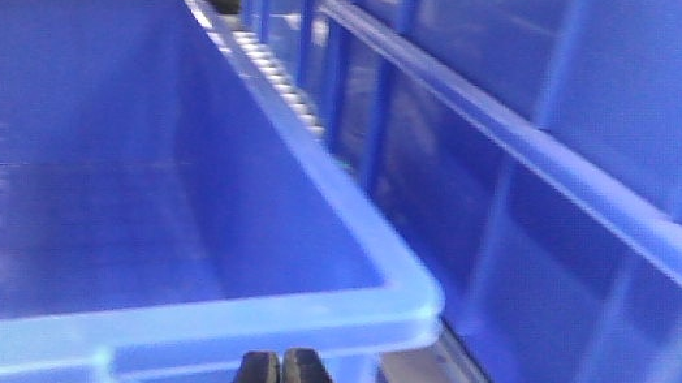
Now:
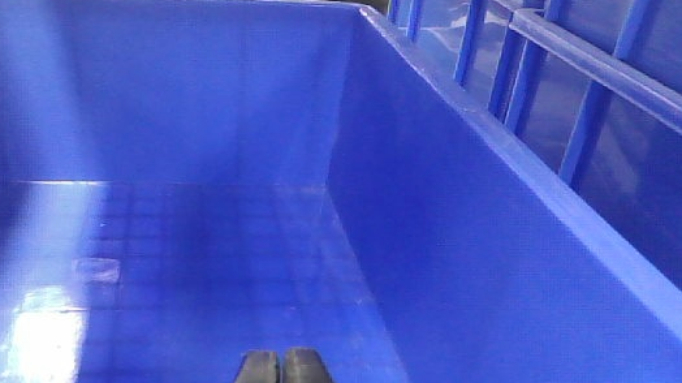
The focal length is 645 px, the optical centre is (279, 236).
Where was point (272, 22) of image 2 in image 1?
[103, 6]
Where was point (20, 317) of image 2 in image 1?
out of view
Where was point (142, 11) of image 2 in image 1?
out of view
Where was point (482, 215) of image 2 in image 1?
[260, 164]
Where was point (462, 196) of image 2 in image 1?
[249, 150]
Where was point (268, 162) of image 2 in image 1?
[115, 139]
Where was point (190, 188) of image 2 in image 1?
[39, 166]
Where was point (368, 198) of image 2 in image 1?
[199, 165]
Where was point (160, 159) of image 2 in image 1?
[6, 140]
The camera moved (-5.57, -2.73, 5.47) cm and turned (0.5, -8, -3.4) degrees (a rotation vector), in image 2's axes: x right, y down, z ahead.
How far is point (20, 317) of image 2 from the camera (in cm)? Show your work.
Match in image 1: out of view, so can't triangulate
Depth by eye ≈ 42.3 cm
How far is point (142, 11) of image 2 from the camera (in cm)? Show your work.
Match in image 1: out of view, so can't triangulate
Depth by eye ≈ 51.0 cm
